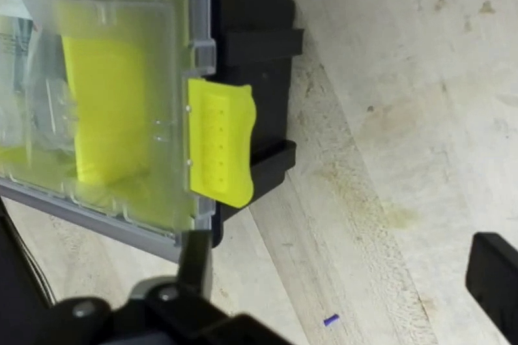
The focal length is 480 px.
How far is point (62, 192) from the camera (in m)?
0.270
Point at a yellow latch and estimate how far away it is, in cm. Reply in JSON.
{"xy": [221, 116], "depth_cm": 18.5}
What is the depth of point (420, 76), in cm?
25.4
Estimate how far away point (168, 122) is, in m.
0.209
